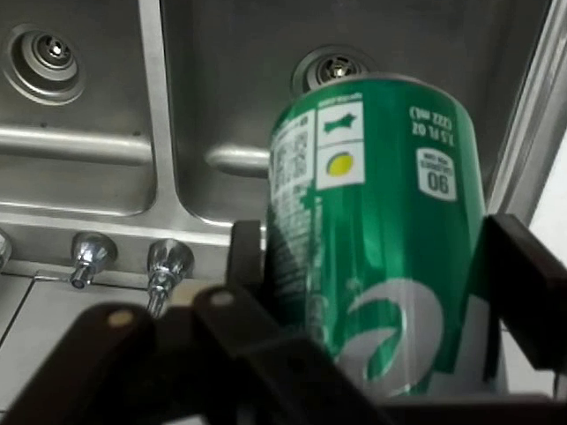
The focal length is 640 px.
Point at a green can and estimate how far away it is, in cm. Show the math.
Location: (377, 205)
Endpoints: (267, 246), (480, 228)
Size in the image = sqrt((480 - 267)**2 + (246 - 228)**2) = 214 px
Actual size ~ 5.0 cm
Depth = focal length * actual size / size in the image = 640 * 5.0 / 214 = 15.0 cm
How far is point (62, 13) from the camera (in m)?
0.789
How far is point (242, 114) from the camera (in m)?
0.829
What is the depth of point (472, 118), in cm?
76.1
